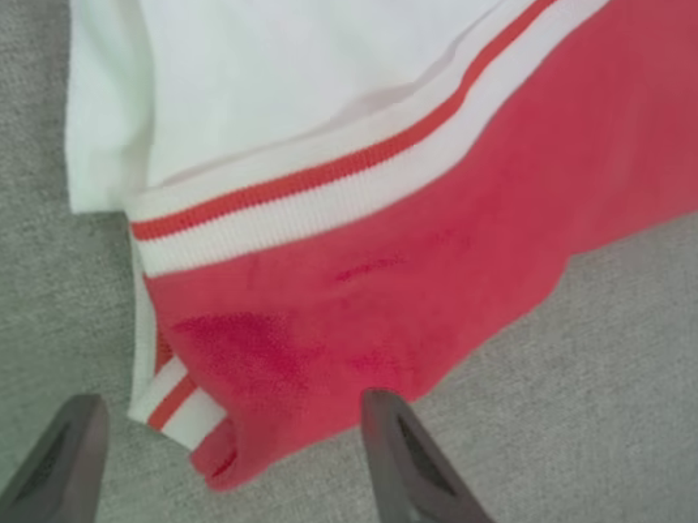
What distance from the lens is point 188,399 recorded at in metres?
0.13

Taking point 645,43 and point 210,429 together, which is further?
point 645,43

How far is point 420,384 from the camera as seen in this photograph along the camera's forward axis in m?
0.16

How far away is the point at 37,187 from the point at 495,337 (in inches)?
4.82

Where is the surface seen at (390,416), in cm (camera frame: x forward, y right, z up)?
(9.6, 0.6, -2.3)

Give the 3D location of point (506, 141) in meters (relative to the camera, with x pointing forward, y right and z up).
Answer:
(0.177, 0.040, 0.031)

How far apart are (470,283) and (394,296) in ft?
0.08

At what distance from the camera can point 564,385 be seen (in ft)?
0.64

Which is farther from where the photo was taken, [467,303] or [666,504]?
[666,504]

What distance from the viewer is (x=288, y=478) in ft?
0.49

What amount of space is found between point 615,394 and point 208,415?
13.1 centimetres

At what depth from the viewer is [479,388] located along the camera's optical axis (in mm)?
177

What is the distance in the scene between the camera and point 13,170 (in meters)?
0.12

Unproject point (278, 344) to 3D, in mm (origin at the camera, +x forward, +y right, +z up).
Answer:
(141, -16, -18)

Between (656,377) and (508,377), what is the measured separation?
62mm

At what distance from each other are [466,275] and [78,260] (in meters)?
0.10

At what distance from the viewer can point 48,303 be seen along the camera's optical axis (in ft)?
0.41

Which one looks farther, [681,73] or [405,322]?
[681,73]

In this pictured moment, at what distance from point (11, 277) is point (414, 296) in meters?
0.09

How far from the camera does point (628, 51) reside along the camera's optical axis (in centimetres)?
20.3

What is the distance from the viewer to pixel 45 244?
12.4 cm
